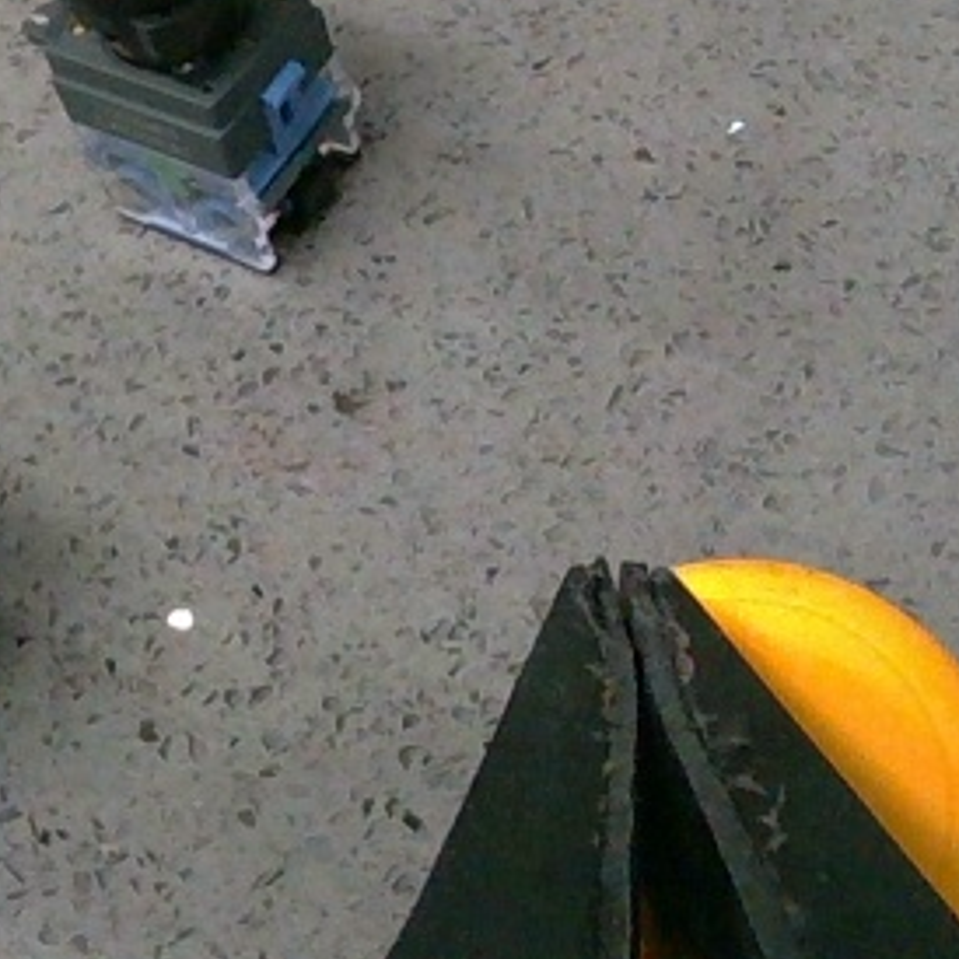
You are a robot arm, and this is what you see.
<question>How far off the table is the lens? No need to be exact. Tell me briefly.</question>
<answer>The camera is 176 millimeters above the table.</answer>
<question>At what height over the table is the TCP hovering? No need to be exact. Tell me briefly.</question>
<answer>The tool tip's height over the table is 80 millimeters.</answer>
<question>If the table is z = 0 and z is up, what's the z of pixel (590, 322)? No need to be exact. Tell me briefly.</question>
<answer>Pixel (590, 322) is 0 millimeters above the table.</answer>
